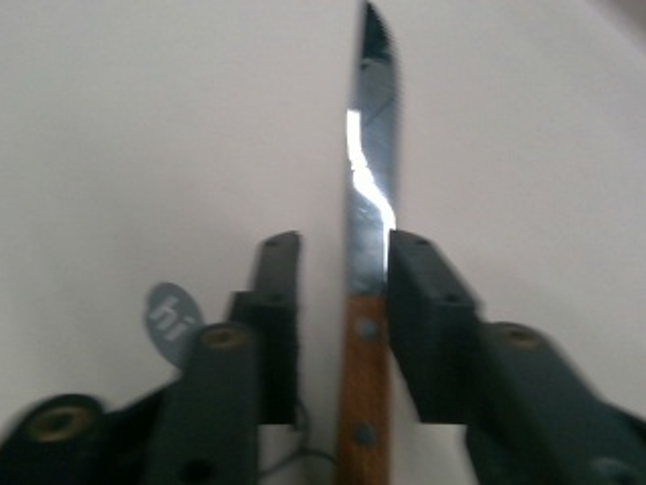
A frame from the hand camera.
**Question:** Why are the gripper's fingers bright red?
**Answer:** They aren't red; they're black.

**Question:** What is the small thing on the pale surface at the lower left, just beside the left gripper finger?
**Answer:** a grey oval marked "hi"

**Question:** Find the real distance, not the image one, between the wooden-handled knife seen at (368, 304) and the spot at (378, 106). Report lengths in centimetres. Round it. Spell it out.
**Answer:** seven centimetres

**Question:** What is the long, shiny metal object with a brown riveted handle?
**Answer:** It is a knife with a wooden handle.

